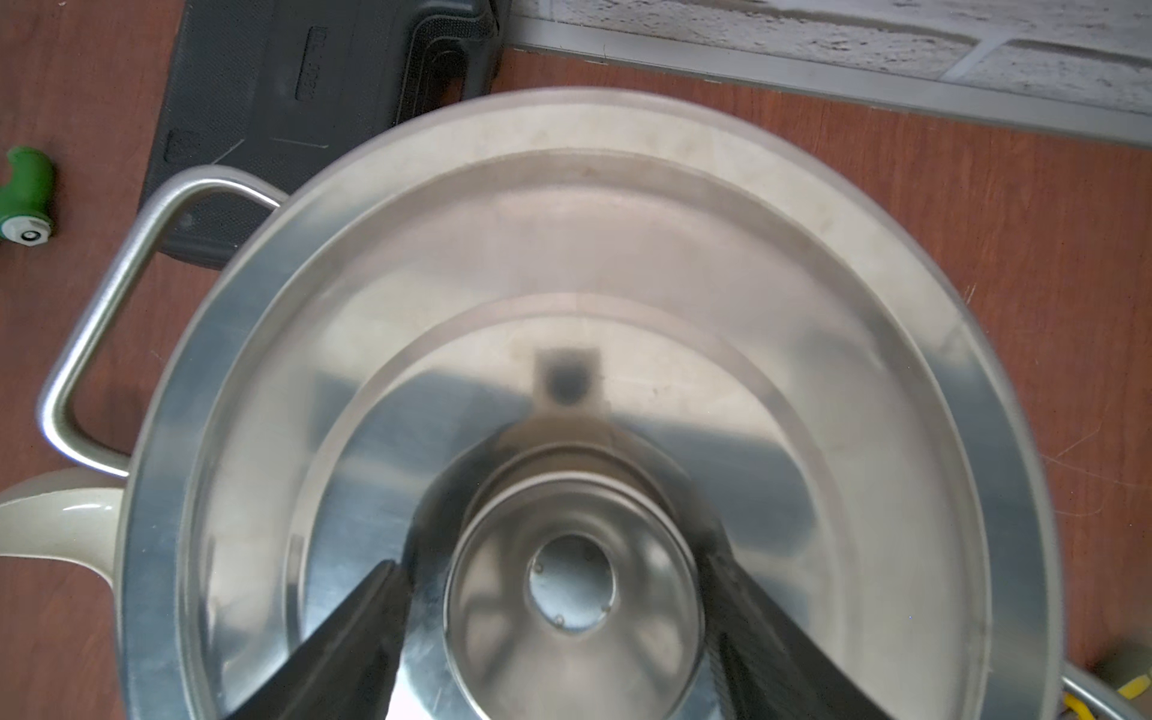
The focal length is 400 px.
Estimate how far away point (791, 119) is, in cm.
29.9
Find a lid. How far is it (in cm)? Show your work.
Position in the image: (801, 433)
Endpoints: (152, 405), (1016, 405)
Apparent size = 1016 - 152 = 864 px
True size ≈ 23.0 cm
Distance from the camera = focal length * true size / apparent size = 400 * 23.0 / 864 = 10.6 cm
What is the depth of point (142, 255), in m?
0.12
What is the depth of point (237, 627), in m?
0.11
